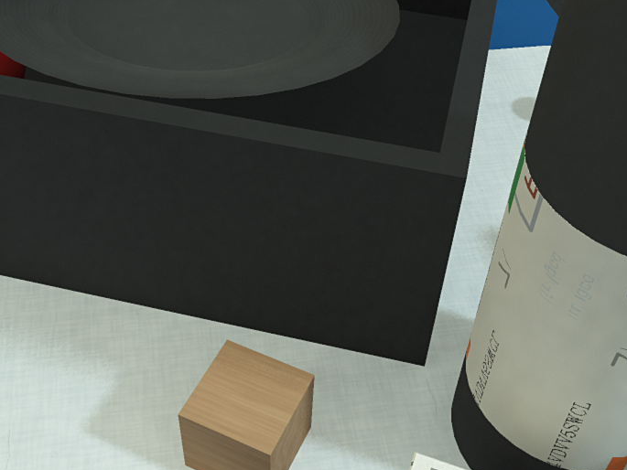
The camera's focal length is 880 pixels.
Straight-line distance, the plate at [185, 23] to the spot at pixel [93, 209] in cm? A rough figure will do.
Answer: 14
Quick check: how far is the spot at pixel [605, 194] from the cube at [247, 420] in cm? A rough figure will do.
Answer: 17
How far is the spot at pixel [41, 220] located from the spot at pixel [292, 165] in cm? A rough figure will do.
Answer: 13
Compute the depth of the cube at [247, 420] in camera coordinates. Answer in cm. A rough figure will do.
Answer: 34
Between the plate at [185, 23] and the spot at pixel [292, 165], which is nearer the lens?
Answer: spot at pixel [292, 165]
